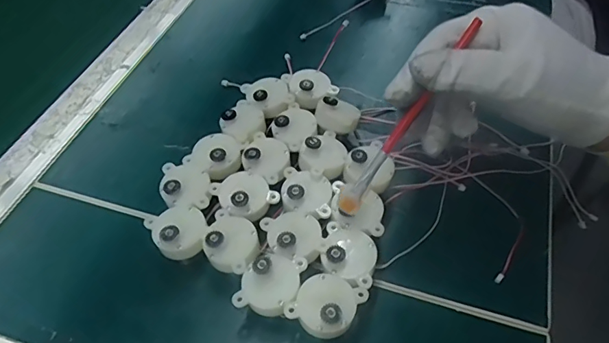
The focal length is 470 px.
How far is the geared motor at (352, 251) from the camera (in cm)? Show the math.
Edges: (321, 248), (376, 263)
Real size ≈ 3.4 cm
Size in the image = √((376 − 321)² + (263 − 248)²) = 57 px
Distance = focal length × real size ÷ size in the image = 470 × 3.4 ÷ 57 = 28.0 cm
